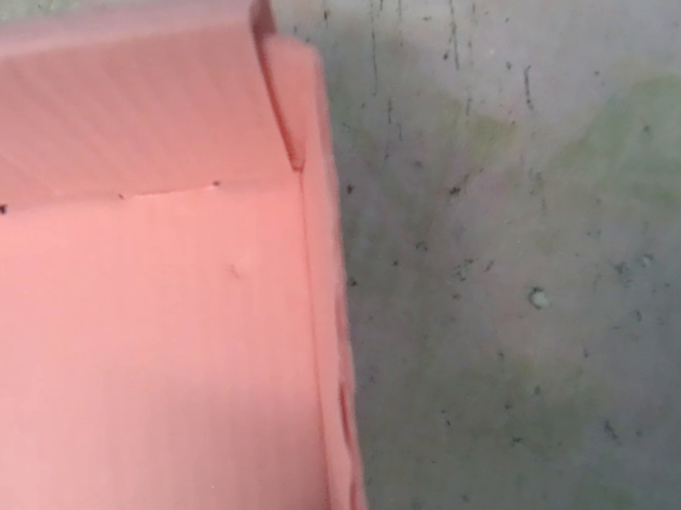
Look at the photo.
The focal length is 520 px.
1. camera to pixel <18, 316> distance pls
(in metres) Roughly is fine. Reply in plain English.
Seen from the camera, pixel <18, 316> lies at a depth of 0.10 m.
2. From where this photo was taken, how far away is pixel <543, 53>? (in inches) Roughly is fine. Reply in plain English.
The depth of pixel <543, 53> is 5 in.
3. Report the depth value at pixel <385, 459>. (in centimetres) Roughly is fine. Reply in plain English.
The camera sees pixel <385, 459> at a depth of 11 cm.
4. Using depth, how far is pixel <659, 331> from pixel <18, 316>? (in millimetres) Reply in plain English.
The vector from pixel <659, 331> to pixel <18, 316> has a length of 139 mm.
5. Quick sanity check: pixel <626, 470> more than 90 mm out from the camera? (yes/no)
Yes.
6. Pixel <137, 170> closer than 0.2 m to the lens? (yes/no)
Yes.
